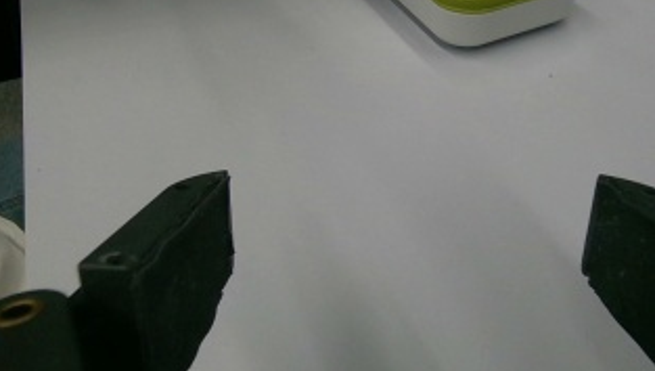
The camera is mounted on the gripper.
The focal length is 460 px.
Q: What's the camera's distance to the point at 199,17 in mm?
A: 310 millimetres
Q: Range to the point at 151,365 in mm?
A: 72 millimetres
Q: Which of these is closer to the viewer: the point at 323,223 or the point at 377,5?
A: the point at 323,223
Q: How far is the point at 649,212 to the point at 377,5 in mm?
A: 256 millimetres
